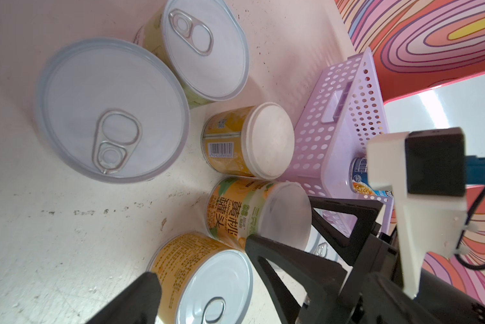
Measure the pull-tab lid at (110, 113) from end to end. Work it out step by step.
True size: about 7.3 cm
Endpoints: (86, 175), (138, 46)
Apparent size = sqrt((138 - 86)^2 + (175 - 46)^2) = 139 px
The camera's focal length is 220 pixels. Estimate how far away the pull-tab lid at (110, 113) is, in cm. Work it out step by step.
Depth = focal length * true size / apparent size = 220 * 7.3 / 139 = 11.6 cm
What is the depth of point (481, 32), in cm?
45.6
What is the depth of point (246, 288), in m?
0.196
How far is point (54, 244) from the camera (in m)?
0.146
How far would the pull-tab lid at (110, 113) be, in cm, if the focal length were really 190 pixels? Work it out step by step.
Depth = focal length * true size / apparent size = 190 * 7.3 / 139 = 10.0 cm
